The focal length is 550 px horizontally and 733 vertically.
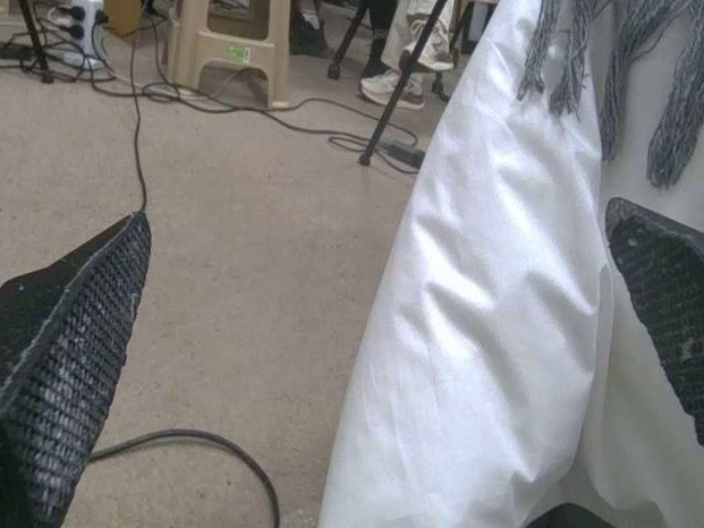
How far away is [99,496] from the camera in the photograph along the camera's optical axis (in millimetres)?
569

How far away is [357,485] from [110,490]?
352 millimetres

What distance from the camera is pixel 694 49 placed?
32.2 cm

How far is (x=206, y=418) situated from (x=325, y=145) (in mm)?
1004

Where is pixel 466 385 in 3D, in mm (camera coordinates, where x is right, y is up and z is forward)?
(71, -56, 347)

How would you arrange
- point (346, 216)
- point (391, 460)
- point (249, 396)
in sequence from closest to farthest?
1. point (391, 460)
2. point (249, 396)
3. point (346, 216)

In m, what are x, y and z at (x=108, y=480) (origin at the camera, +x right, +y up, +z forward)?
(-0.261, -0.174, 0.588)

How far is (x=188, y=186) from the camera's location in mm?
1176

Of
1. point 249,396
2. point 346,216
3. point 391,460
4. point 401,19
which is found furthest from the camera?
point 401,19

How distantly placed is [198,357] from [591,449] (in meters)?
0.531

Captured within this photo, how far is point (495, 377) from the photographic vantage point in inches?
13.89

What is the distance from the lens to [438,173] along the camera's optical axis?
0.369 meters

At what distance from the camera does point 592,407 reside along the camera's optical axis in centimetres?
40.3

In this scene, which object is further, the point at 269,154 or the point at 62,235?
the point at 269,154

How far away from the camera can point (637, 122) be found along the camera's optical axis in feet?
1.162

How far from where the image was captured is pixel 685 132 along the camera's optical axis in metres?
0.334

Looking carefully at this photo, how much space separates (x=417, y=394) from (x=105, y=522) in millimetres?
376

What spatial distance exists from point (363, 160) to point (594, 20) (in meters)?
1.211

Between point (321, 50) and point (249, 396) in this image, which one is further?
point (321, 50)

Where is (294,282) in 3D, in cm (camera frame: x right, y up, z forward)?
(-10.5, -2.4, 99.2)

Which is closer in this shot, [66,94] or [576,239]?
[576,239]

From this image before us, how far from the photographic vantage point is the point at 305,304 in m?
0.951

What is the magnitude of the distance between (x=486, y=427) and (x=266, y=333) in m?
0.558
